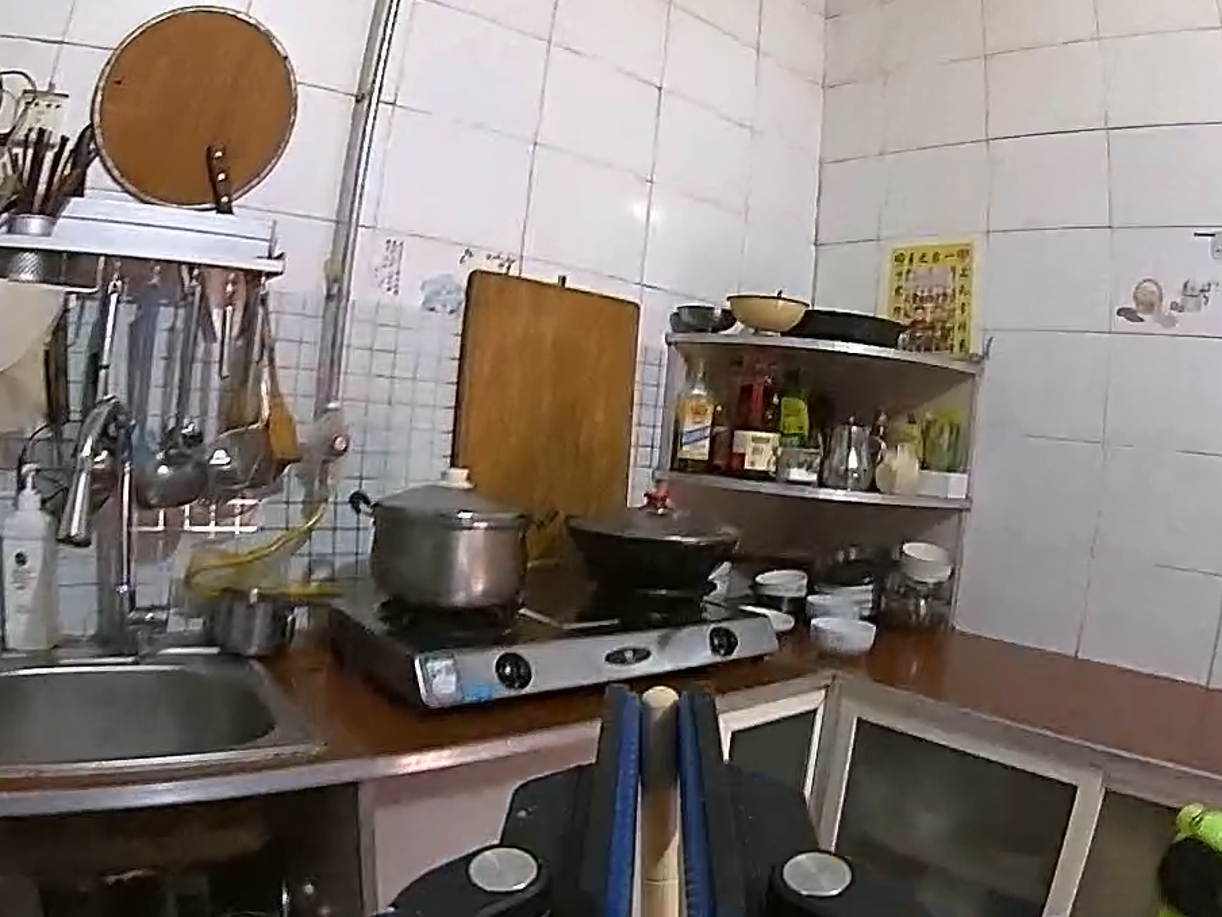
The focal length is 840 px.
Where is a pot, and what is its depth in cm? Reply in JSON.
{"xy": [450, 544], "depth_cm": 118.8}
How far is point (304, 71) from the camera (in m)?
1.28
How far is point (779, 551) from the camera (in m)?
2.17
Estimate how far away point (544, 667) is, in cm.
116.3
